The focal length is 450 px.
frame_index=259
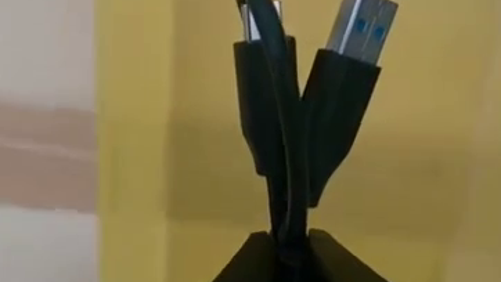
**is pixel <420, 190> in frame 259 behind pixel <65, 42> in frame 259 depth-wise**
Yes.

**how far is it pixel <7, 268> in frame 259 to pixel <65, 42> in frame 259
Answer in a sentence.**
The actual distance between pixel <7, 268> in frame 259 and pixel <65, 42> in frame 259 is close to 87 millimetres.

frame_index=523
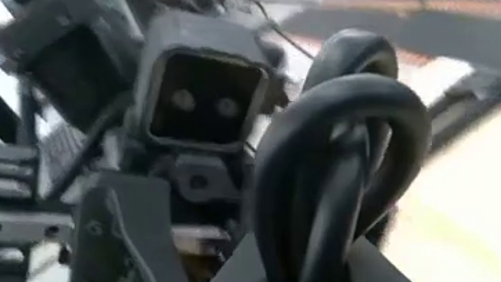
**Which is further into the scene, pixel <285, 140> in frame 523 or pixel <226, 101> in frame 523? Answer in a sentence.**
Of pixel <285, 140> in frame 523 and pixel <226, 101> in frame 523, the one farther from the camera is pixel <226, 101> in frame 523.

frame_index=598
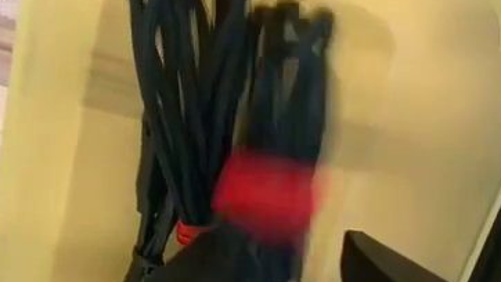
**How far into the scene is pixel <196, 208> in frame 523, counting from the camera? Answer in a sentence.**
Pixel <196, 208> in frame 523 appears at a camera distance of 197 millimetres.

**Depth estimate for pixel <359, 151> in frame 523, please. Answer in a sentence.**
The distance from the camera to pixel <359, 151> in frame 523 is 75 millimetres.

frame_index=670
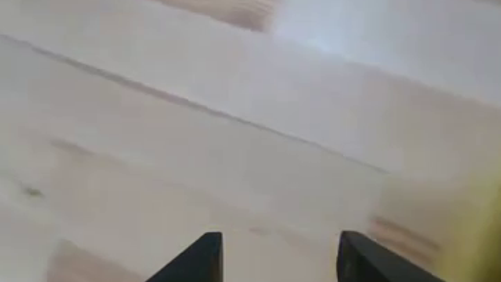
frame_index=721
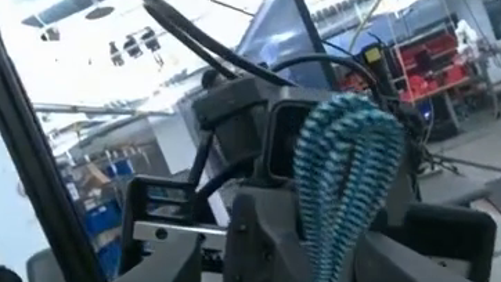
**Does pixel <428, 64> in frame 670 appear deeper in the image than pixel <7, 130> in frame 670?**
No.

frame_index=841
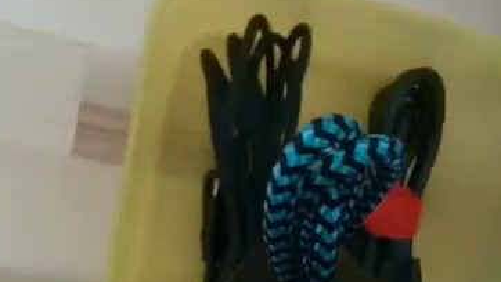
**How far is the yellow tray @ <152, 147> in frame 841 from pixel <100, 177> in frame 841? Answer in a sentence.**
A straight line from the yellow tray @ <152, 147> in frame 841 to pixel <100, 177> in frame 841 would be 25 millimetres long.

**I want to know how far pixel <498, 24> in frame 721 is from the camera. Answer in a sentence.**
Seen from the camera, pixel <498, 24> in frame 721 lies at a depth of 4576 millimetres.

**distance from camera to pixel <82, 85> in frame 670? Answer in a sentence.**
The distance between the lens and pixel <82, 85> in frame 670 is 249 millimetres.

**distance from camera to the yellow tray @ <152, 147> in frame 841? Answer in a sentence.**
The yellow tray @ <152, 147> in frame 841 is at a depth of 184 millimetres.

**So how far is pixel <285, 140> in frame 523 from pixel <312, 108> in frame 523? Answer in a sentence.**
Between pixel <285, 140> in frame 523 and pixel <312, 108> in frame 523, the distance is 7 millimetres.

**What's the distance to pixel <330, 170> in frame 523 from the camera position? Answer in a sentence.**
Pixel <330, 170> in frame 523 lies at roughly 75 millimetres from the camera.

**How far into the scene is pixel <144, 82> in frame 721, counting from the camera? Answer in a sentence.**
The camera sees pixel <144, 82> in frame 721 at a depth of 4754 millimetres.

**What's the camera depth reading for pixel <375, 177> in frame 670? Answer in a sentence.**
Measured from the camera, pixel <375, 177> in frame 670 is 216 millimetres away.

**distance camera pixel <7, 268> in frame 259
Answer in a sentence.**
From where the picture was taken, pixel <7, 268> in frame 259 is about 160 millimetres away.

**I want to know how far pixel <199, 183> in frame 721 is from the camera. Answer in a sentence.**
In camera coordinates, pixel <199, 183> in frame 721 has a depth of 251 millimetres.

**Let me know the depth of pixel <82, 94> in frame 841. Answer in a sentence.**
Pixel <82, 94> in frame 841 sits 177 millimetres from the camera.

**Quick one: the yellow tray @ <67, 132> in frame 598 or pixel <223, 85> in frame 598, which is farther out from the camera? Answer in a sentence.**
Between pixel <223, 85> in frame 598 and the yellow tray @ <67, 132> in frame 598, the object deeper in the scene is the yellow tray @ <67, 132> in frame 598.

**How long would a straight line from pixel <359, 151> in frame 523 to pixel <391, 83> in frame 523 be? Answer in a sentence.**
The direct distance between pixel <359, 151> in frame 523 and pixel <391, 83> in frame 523 works out to 12 millimetres.

